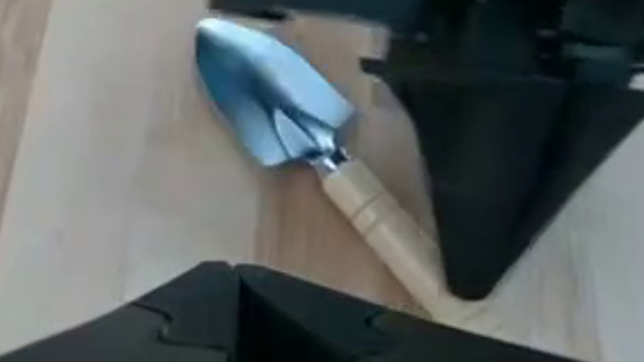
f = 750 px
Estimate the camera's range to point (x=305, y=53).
around 304 millimeters
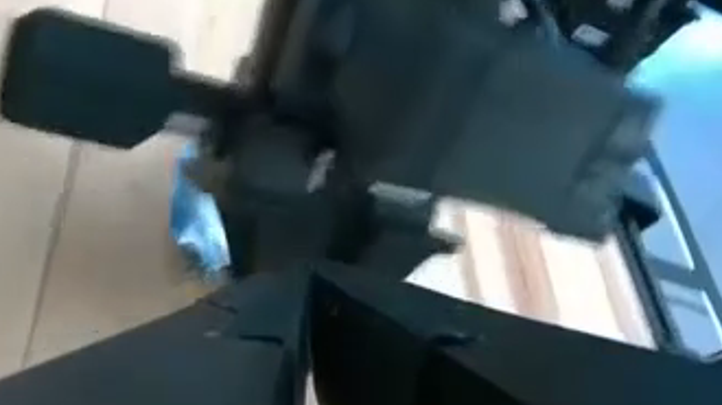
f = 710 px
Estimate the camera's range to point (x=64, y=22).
around 153 millimeters
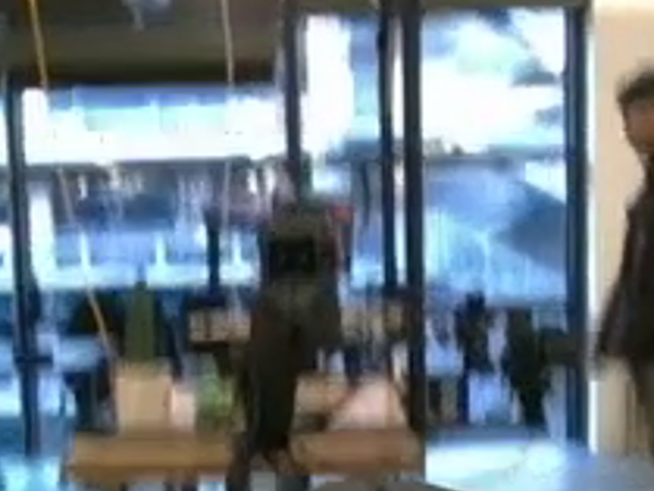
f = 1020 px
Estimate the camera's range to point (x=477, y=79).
around 5204 millimeters
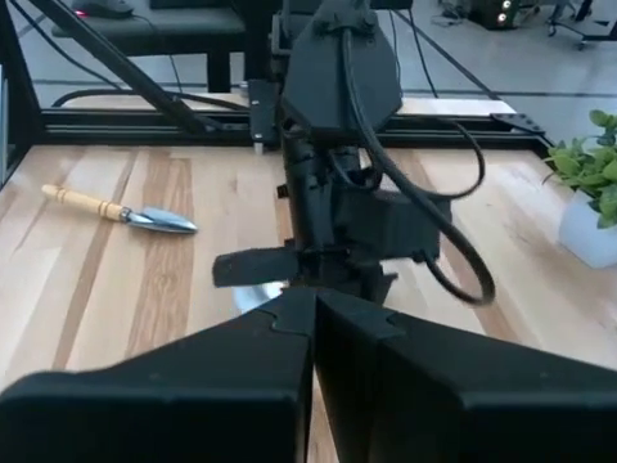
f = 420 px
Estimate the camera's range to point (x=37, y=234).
around 409 millimeters
